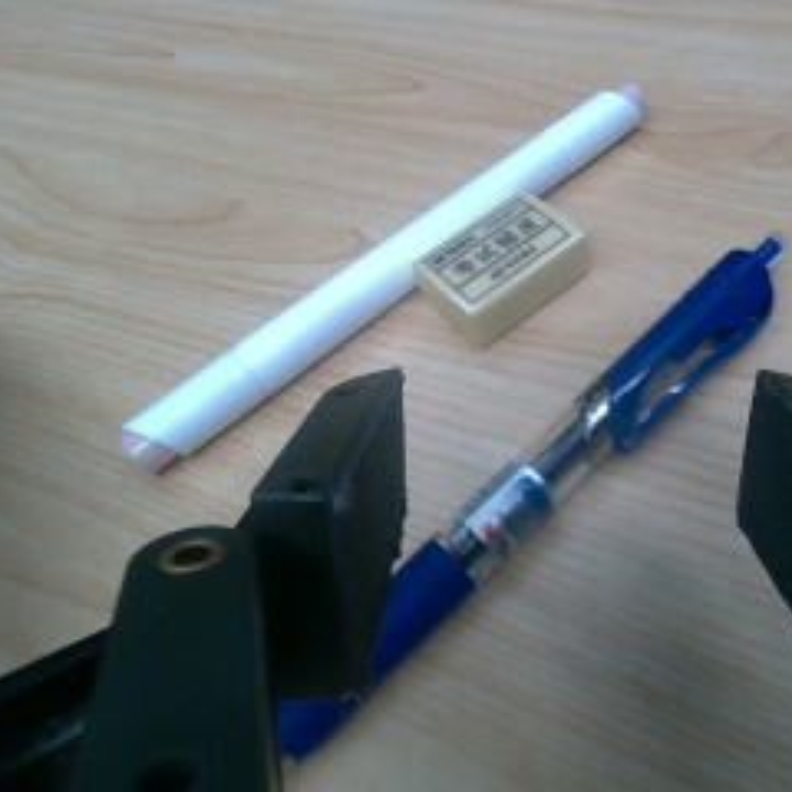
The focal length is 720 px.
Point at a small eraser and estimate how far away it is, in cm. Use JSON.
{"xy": [503, 268], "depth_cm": 15.1}
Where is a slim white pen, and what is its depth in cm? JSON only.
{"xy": [196, 410], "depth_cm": 14.5}
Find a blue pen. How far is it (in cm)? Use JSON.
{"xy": [717, 318], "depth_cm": 13.9}
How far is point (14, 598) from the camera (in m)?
0.138
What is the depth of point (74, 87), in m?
0.243
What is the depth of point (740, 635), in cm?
11.6
